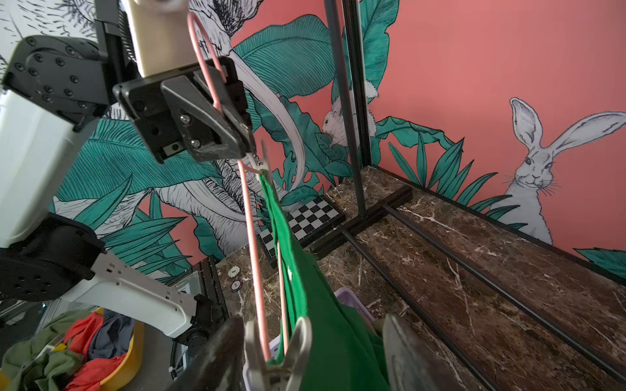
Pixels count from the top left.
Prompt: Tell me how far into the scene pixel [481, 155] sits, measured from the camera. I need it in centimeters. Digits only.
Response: 57.8

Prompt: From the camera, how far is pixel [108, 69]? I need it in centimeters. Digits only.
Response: 21.4

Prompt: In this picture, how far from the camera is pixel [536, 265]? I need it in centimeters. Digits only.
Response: 49.0

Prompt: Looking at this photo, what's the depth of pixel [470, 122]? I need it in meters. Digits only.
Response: 0.563

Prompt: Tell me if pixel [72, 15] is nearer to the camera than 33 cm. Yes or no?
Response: No

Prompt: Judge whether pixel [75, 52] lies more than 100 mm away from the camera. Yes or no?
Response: Yes

